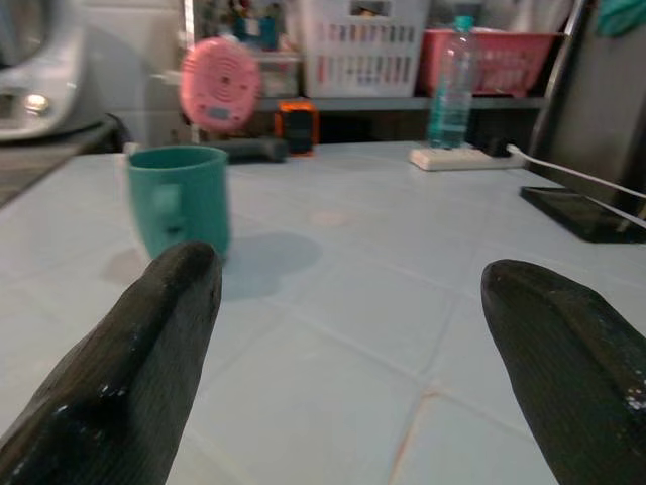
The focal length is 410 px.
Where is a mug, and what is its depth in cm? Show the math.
Location: (180, 202)
Opposite edges: (129, 202), (228, 202)
Span in the image = 228 − 129 = 99 px
Actual span ≈ 7.6 cm
Distance = focal length × actual span ÷ span in the image = 410 × 7.6 ÷ 99 = 31.5 cm
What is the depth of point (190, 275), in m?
0.079
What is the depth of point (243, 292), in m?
0.326
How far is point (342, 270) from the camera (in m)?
0.361
